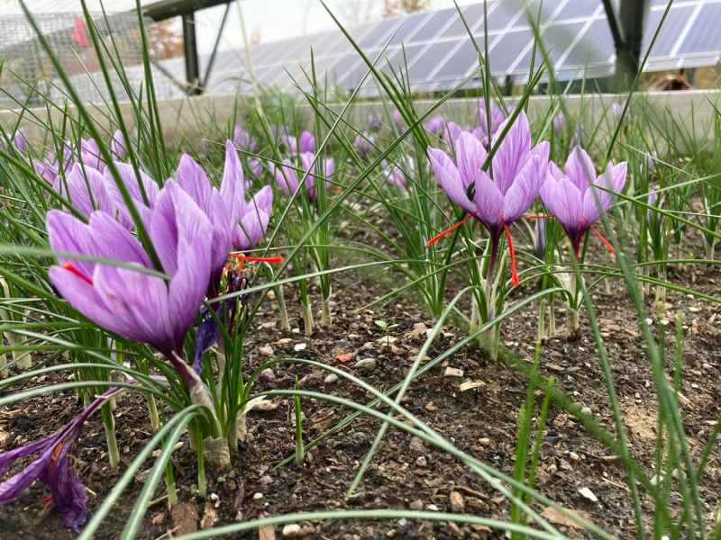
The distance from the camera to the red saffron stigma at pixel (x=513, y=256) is 0.342 meters.
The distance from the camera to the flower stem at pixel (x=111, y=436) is 0.344 meters.
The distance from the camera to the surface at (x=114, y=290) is 0.259 meters.
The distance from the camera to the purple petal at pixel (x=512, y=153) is 0.357 meters.
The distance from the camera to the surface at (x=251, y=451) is 0.344 meters.
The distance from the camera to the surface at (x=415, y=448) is 0.347 meters.
